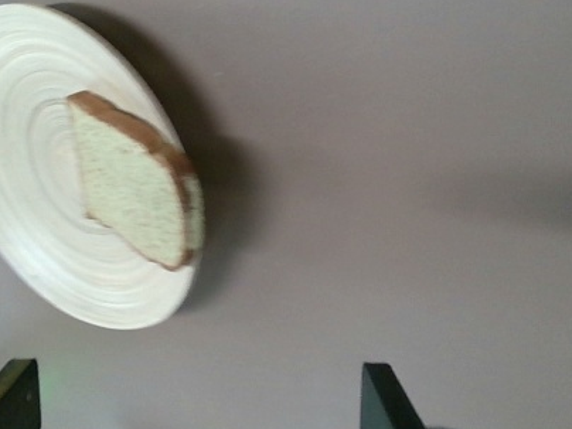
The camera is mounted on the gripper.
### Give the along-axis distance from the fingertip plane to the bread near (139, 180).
The bread near (139, 180) is 23.4 centimeters ahead.

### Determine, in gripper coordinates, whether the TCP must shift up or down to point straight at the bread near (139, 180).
You'd move up.

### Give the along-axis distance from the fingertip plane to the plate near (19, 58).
The plate near (19, 58) is 28.5 centimeters ahead.

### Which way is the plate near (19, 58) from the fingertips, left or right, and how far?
Roughly 16.2 centimeters left for the plate near (19, 58).

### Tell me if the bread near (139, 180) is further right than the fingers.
No.

